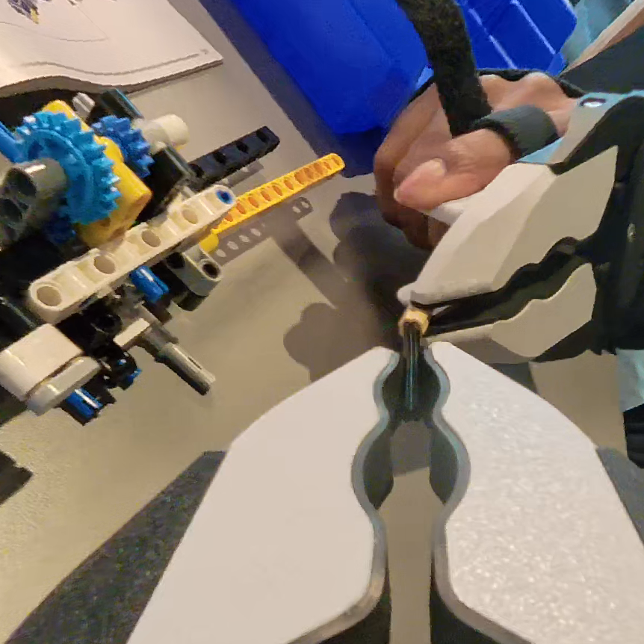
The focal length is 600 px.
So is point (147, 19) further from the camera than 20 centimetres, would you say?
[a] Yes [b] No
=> a
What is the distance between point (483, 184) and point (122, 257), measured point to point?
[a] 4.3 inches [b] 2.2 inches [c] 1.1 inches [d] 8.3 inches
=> a
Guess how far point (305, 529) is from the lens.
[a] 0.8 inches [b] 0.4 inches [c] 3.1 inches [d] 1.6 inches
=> c
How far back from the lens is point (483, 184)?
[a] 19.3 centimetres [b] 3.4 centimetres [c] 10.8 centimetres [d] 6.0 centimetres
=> a
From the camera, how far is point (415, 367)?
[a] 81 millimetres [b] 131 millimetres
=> b
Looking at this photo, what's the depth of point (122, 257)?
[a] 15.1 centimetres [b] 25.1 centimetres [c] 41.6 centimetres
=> a
